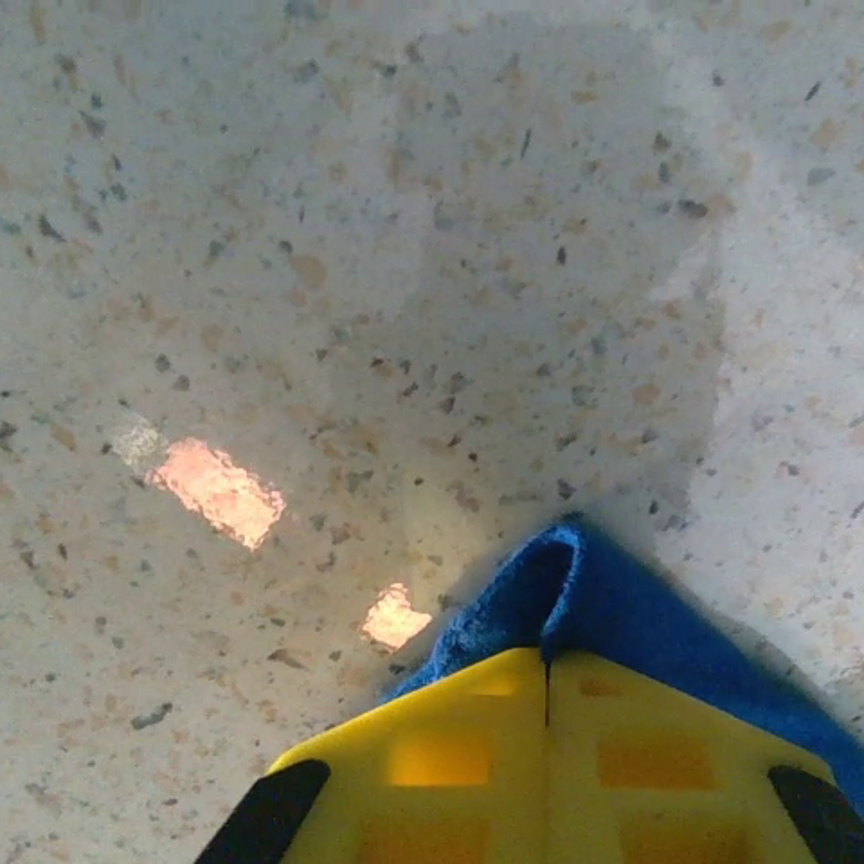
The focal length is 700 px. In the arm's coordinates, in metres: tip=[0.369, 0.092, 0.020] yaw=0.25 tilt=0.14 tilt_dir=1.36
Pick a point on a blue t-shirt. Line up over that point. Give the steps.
Blue t-shirt: pixel (567, 584)
Spot straight below the gripper: (544, 644)
Offset right in the picture ≈ 0.003 m
Offset up in the picture ≈ 0.013 m
Picture right, in the arm's axes = (cos(yaw), sin(yaw)) = (cos(0.25), sin(0.25)) = (0.969, 0.247)
Picture up, in the arm's axes = (-sin(yaw), cos(yaw)) = (-0.247, 0.969)
Move = offset right × picture right + offset up × picture up = 0.003 × (0.969, 0.247) + 0.013 × (-0.247, 0.969) = (0.000, 0.013) m
Goal = tip + move = (0.369, 0.092) + (0.000, 0.013) = (0.369, 0.105) m
Distance to move = √(0.000² + 0.013²) = 0.013 m
Lined up to begin with (within 0.02 m)? 0.013 < 0.02, so yes
